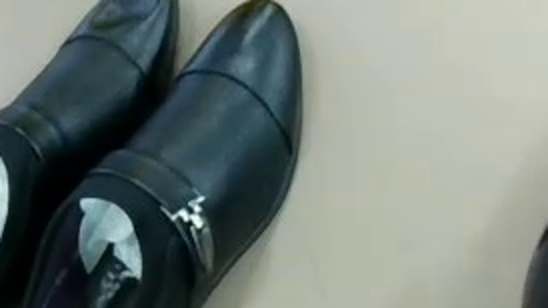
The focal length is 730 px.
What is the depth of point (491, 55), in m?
0.409
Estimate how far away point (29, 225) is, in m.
0.409
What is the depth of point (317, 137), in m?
0.437
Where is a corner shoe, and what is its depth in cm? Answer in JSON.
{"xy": [159, 221], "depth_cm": 36.2}
